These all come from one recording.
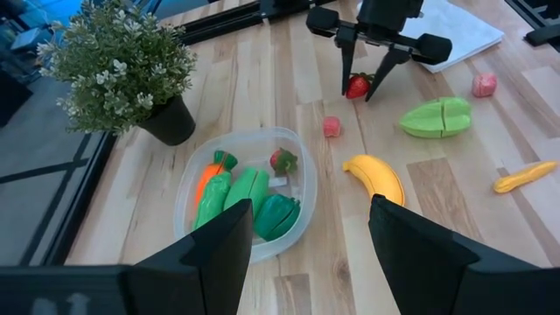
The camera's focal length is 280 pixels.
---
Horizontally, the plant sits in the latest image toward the left.
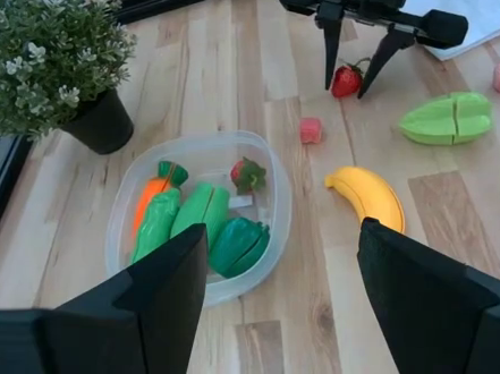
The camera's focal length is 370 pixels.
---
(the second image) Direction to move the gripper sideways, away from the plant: right.
